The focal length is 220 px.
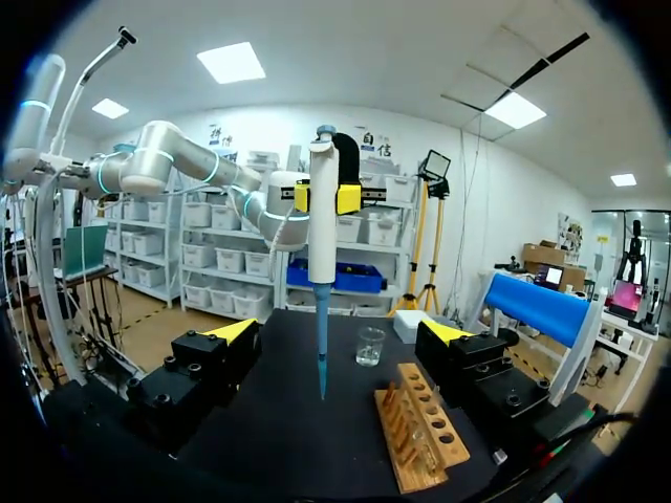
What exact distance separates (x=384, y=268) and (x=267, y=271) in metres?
1.279

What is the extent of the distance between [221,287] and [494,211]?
3.504 meters

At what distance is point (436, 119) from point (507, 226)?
1.791 metres

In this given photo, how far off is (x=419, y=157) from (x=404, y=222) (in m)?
0.870

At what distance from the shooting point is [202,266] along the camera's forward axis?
198.3cm

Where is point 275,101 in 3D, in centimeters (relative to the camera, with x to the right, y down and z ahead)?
(-81.5, -182.1, 227.3)

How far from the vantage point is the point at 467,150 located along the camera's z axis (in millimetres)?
2412

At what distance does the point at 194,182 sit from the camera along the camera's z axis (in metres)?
1.945

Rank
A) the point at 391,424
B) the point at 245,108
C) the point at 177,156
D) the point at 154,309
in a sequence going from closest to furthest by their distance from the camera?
the point at 391,424, the point at 177,156, the point at 154,309, the point at 245,108

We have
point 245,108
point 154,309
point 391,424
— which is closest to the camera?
point 391,424

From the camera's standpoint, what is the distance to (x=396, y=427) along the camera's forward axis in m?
0.248

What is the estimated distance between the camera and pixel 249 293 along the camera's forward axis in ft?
6.740

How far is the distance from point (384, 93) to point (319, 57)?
866 millimetres

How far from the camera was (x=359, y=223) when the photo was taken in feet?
6.342

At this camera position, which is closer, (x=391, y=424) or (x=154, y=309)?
(x=391, y=424)

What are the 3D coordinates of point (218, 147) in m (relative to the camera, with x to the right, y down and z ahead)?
(-1.577, -1.280, 2.361)

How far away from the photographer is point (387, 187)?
6.344 ft

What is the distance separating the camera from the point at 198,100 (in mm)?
2003

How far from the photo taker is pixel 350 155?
27.2cm

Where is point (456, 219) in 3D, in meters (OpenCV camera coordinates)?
(1.438, -0.323, 2.454)

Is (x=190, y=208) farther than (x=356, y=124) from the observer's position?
No

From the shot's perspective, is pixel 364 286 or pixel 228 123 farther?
pixel 228 123

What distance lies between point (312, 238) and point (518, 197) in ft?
11.883
